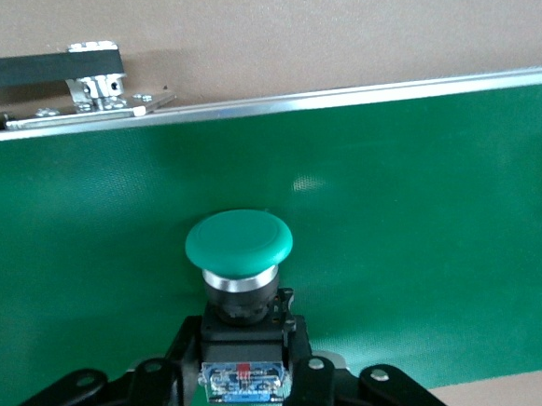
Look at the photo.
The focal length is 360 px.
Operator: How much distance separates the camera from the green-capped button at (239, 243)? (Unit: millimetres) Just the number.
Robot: 125
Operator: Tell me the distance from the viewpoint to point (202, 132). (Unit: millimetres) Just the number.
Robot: 129
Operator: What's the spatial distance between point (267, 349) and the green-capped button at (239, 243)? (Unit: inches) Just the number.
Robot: 1.6
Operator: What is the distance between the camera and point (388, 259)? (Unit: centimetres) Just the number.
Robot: 15.5
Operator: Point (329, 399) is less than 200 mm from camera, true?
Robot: yes
